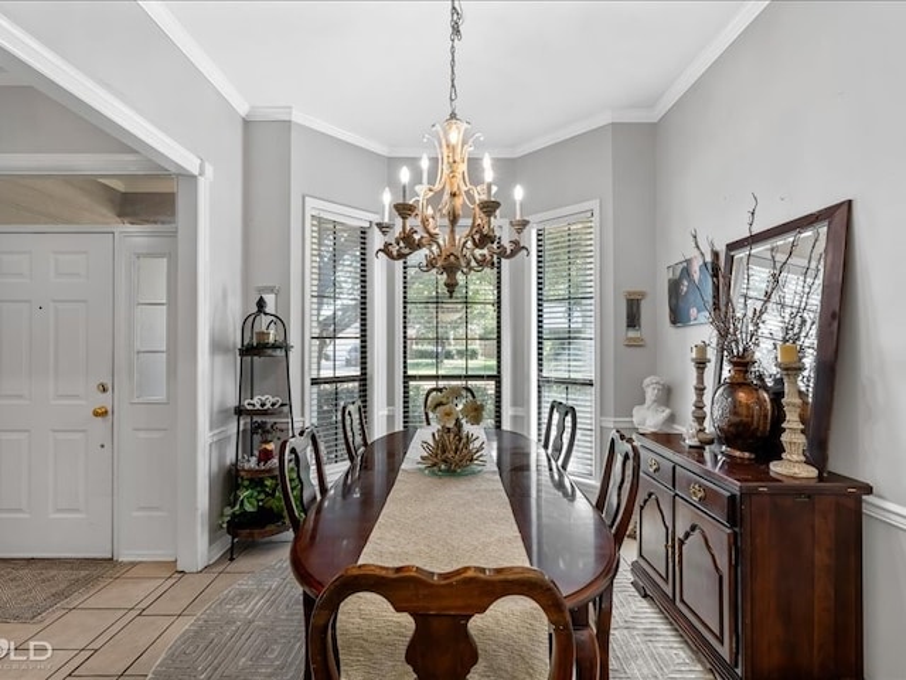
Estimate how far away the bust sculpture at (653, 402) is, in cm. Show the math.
Endpoints: (652, 375), (652, 432)
True size ~ 40.0 cm
Size in pixels = 432 - 375 = 57 px
Focal length ~ 510 px
Distance from the camera = focal length * true size / size in pixels = 510 * 40.0 / 57 = 357.9 cm
